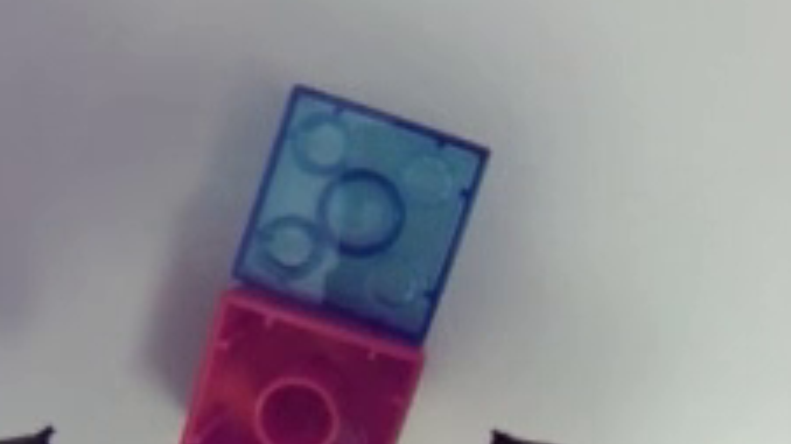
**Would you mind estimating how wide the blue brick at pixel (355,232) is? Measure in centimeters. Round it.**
3 centimeters

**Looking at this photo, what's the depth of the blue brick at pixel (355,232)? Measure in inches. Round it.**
5 inches

